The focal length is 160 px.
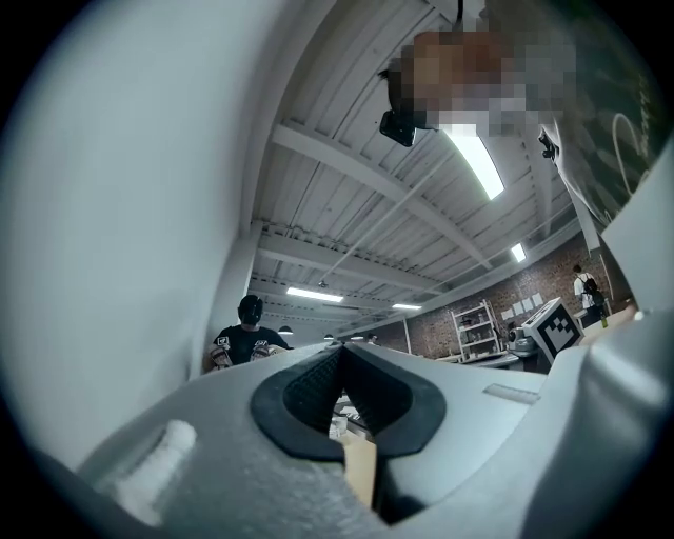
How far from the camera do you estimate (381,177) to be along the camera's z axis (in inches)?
52.69

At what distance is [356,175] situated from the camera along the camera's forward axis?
132.1cm

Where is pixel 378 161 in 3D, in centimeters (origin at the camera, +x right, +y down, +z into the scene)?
(43.7, -114.5, 149.7)

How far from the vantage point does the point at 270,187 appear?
5.641 ft

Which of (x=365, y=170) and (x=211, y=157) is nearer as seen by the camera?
(x=211, y=157)

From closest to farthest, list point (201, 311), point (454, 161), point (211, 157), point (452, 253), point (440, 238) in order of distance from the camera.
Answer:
point (211, 157), point (201, 311), point (454, 161), point (440, 238), point (452, 253)

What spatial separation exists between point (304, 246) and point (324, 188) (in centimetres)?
104.9

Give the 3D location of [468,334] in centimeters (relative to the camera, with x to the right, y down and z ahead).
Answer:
(373.4, 191.4, 361.6)

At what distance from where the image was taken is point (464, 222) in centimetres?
220.0

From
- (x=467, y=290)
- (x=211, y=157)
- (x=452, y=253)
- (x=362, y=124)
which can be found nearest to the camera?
(x=211, y=157)

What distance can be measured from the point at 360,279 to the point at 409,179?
102.03 inches

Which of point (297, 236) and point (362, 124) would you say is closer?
point (362, 124)

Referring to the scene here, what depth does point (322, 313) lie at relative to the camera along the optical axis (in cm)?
517.6

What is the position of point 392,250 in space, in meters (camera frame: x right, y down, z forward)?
(1.025, -0.336, 2.899)

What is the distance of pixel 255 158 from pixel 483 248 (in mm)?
4331

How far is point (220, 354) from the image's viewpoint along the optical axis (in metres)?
0.77

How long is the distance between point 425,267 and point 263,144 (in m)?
3.84

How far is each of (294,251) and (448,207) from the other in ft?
7.93

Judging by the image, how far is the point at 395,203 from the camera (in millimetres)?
1980

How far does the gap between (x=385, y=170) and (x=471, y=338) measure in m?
4.82

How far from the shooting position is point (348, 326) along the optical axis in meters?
5.53

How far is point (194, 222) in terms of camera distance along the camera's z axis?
1.989ft

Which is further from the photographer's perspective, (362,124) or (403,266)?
(403,266)
